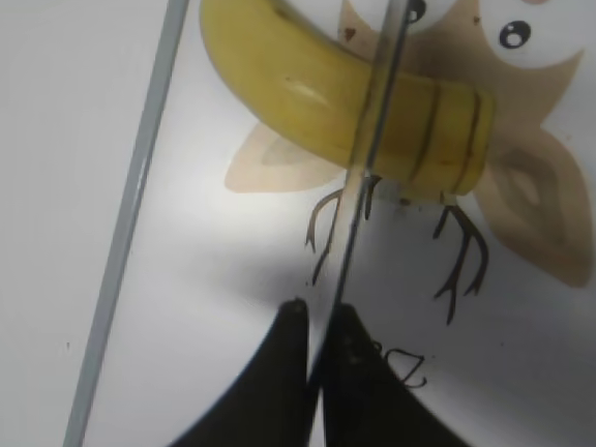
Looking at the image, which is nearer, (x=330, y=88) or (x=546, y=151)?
(x=330, y=88)

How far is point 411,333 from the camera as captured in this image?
0.194 m

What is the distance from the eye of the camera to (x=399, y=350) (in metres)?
0.195

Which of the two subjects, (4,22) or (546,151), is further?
(4,22)

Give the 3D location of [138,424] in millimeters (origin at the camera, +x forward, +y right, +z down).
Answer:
(212, -65, 82)

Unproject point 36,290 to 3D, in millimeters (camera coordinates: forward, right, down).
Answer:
(216, -109, 28)

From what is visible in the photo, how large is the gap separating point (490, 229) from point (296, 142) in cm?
7.9

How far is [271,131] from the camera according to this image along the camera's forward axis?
0.635ft

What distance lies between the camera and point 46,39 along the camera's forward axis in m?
0.205

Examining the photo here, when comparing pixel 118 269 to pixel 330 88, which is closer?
pixel 330 88

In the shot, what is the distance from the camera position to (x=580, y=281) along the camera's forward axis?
0.186 m

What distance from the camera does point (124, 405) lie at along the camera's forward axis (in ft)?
0.696

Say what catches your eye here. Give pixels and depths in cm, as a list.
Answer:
- banana [295,82]: 16.1 cm

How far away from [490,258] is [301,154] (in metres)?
0.080

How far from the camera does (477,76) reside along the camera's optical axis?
0.600 feet

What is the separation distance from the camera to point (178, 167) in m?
0.200

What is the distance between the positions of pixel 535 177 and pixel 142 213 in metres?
0.149

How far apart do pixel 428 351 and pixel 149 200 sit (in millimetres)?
123
